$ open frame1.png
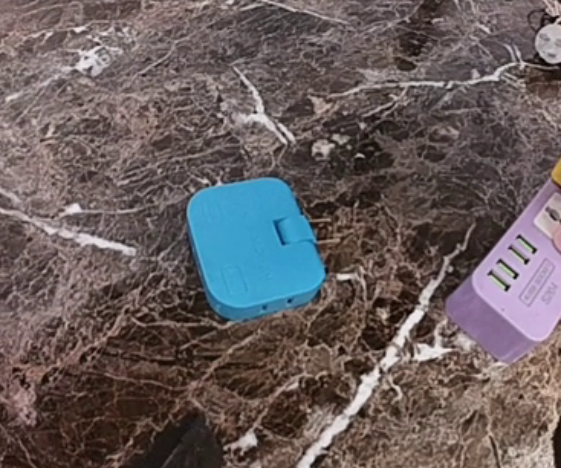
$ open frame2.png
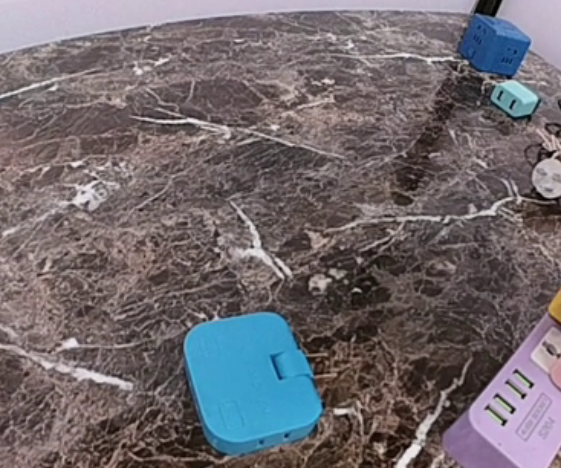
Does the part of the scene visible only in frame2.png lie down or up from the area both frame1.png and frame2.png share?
up

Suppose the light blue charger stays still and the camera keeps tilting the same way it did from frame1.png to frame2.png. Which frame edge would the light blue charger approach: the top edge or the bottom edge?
the bottom edge

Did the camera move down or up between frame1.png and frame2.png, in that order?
up

